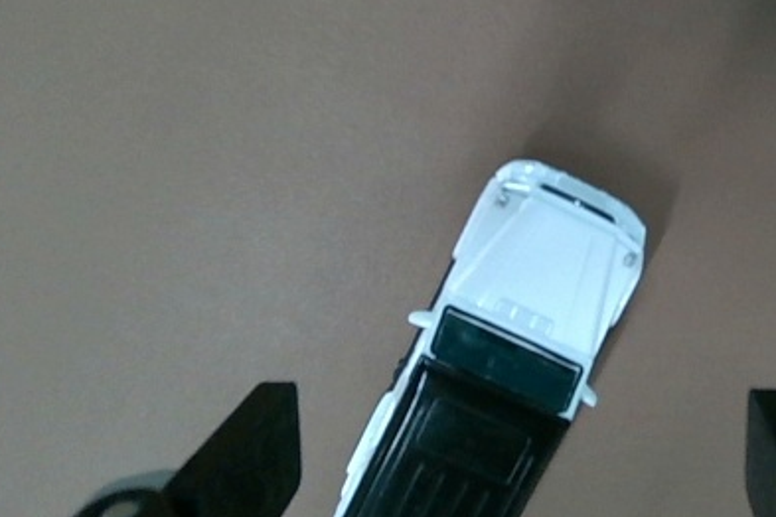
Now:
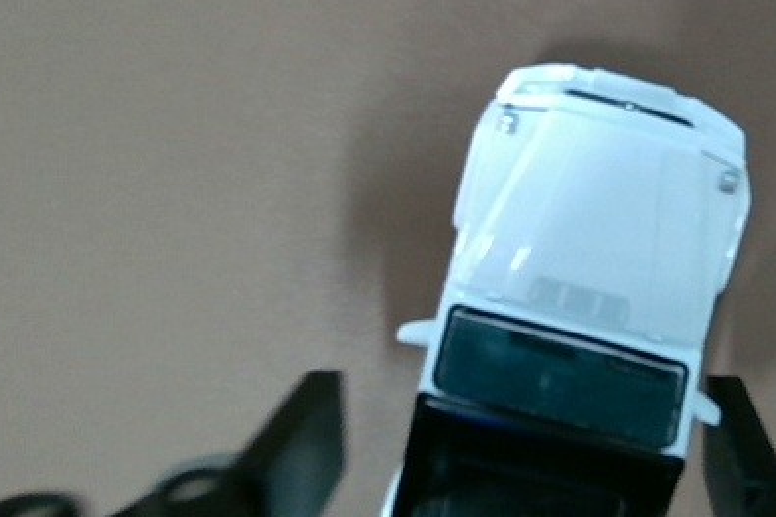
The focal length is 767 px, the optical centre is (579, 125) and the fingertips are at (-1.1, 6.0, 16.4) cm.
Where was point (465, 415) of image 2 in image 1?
[446, 373]
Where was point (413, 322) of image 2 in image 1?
[418, 310]
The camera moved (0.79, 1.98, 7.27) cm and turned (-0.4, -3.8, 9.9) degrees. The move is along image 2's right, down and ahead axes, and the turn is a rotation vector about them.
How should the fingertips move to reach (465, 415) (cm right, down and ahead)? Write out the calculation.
Same point in image 1: (446, 373)
Lens distortion: small
Without the rotation = (446, 373) rotated by (0.4, 3.8, -9.9) degrees = (541, 380)
Parallax in x = 541 − 465 = 76 px
Pixels from centre = 541 − 579 = -38 px
Depth = (focal length × move right − pixels from centre × move ahead) ÷ parallax = (767 × 0.79 − (-38) × 7.27) ÷ 76 = (605.93 − (-276.26)) ÷ 76 = 882.19 ÷ 76 = 11.6 cm
Right of the camera = (x − centre x) × depth ÷ focal length = (465 − 579) × 11.6 ÷ 767 = -1.7 cm
Down from the camera = (y − centre y) × depth ÷ focal length = (415 − 125) × 11.6 ÷ 767 = 4.4 cm
From the fingertips = (right, down, depth) − fingertips = (-1.7, 4.4, 11.6) − (-1.1, 6.0, 16.4) = (-0.6, -1.6, -4.8) cm
Between the fingers? no
